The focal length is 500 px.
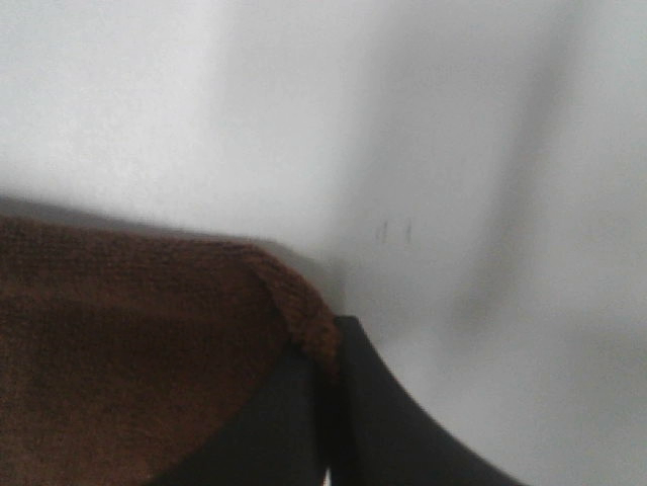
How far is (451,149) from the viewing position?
0.428 ft

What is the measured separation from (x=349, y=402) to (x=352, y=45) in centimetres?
8.2

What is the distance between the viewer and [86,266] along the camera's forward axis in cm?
11.7

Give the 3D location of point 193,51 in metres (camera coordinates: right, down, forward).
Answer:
(-0.030, -0.040, 0.118)

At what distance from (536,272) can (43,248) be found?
0.408 ft

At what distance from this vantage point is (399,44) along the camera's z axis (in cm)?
12.4

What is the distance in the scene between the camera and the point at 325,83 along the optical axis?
0.123m

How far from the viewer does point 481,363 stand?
0.143 m

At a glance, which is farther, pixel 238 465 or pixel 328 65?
pixel 328 65

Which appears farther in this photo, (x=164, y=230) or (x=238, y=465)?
(x=164, y=230)

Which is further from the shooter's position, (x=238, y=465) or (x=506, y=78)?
(x=506, y=78)

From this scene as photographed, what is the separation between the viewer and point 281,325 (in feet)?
0.405

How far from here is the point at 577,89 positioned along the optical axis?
13.2 centimetres

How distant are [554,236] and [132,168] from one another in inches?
4.37

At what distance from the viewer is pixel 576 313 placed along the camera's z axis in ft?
0.473

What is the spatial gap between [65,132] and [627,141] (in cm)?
14.2

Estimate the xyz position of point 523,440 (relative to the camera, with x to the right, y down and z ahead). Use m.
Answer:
(0.058, 0.063, 0.149)

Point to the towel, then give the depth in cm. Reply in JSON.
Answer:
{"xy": [121, 343], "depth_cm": 12.1}
